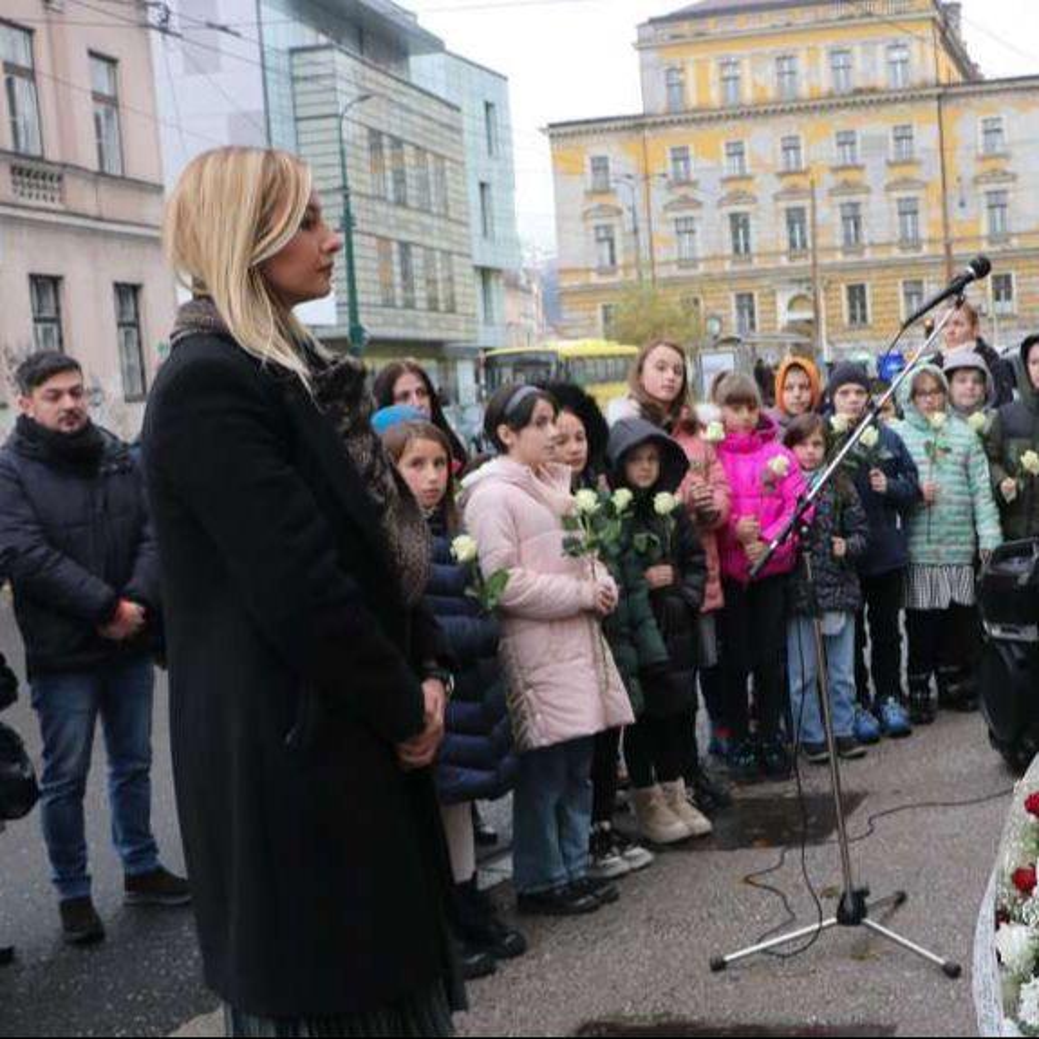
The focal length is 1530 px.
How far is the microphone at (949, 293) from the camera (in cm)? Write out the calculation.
Opposite edges: (902, 327), (990, 261)
Actual span parallel to the image plane ≈ 31.9 cm
Apparent span = √((990 − 902)² + (327 − 261)²) = 110 px
Depth = focal length × actual span / apparent span = 1530 × 31.9 / 110 = 443.7 cm
